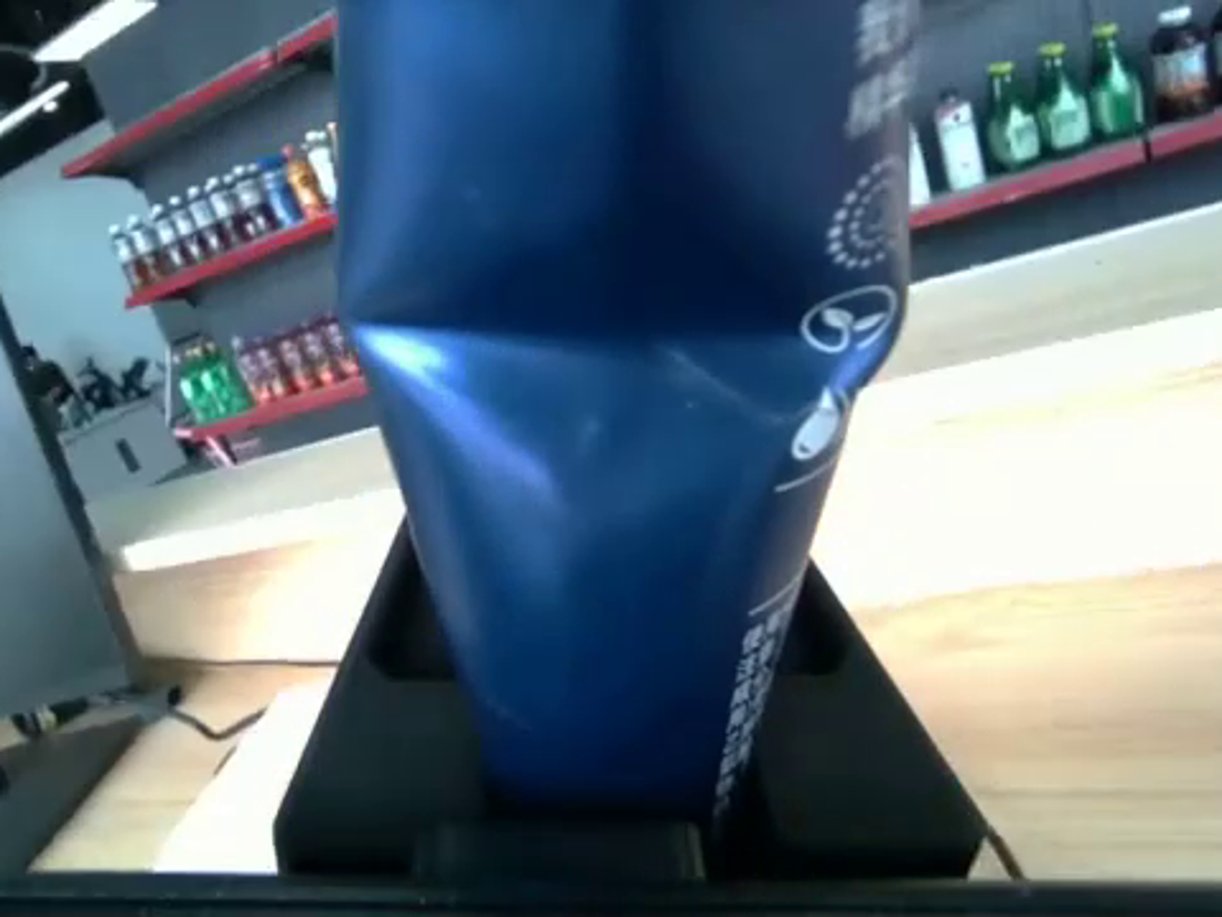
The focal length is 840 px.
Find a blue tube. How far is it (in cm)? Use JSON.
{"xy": [627, 156], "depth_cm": 4.4}
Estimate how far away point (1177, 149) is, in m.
1.38
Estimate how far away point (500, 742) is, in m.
0.07
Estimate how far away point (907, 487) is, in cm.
47.0
